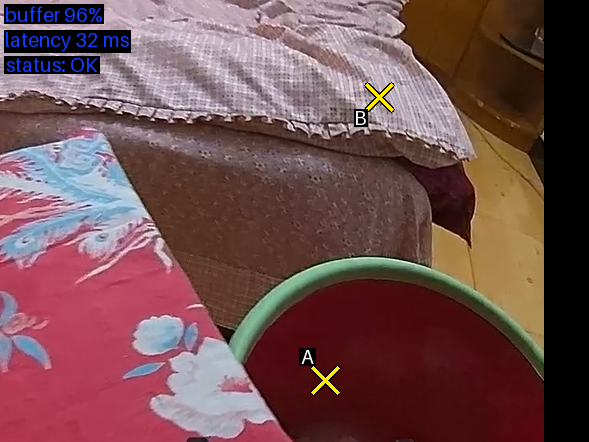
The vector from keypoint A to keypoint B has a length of 38.5 cm.
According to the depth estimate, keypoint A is 35.1 cm from the camera.
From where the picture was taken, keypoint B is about 58.8 cm away.
